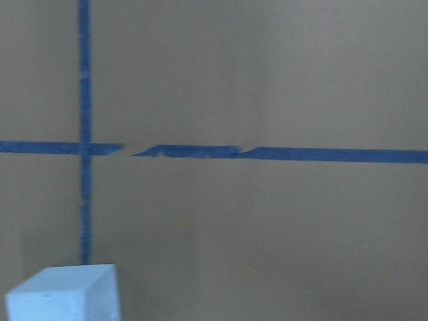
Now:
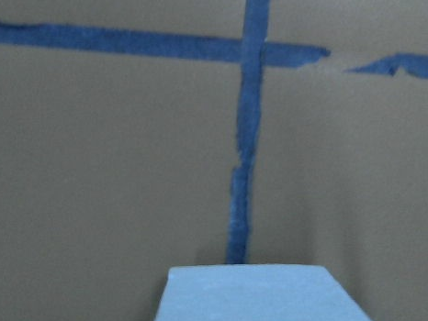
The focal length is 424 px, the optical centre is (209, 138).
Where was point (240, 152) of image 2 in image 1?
[81, 199]
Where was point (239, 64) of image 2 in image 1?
[79, 155]
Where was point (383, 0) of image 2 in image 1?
[148, 118]
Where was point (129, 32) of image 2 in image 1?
[26, 142]
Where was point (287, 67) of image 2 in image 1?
[102, 155]
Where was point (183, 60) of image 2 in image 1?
[52, 155]
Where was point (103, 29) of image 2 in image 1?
[14, 142]
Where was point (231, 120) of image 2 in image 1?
[77, 183]
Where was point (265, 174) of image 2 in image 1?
[94, 209]
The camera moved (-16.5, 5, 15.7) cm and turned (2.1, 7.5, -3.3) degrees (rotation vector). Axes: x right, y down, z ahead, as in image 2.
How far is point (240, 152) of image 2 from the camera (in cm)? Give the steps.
In image 1: (81, 199)
Lens distortion: small
With the camera's turn undone = (81, 199) rotated by (-2.1, -7.5, 3.3) degrees = (13, 209)
Parallax in x = 13 − 240 = -227 px
Pixels from centre = 13 − 209 = -196 px
Depth = (focal length × move right − pixels from centre × move ahead) ÷ parallax = (424 × (-16.5) − (-196) × 15.7) ÷ (-227) = (-6996 − (-3077.2)) ÷ (-227) = -3918.8 ÷ (-227) = 17.3 cm
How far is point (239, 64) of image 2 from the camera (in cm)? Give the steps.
In image 1: (79, 155)
Lens distortion: small
With the camera's turn undone = (79, 155) rotated by (-2.1, -7.5, 3.3) degrees = (14, 162)
Parallax in x = 14 − 239 = -225 px
Pixels from centre = 14 − 209 = -195 px
Depth = (focal length × move right − pixels from centre × move ahead) ÷ parallax = (424 × (-16.5) − (-195) × 15.7) ÷ (-225) = (-6996 − (-3061.5)) ÷ (-225) = -3934.5 ÷ (-225) = 17.5 cm
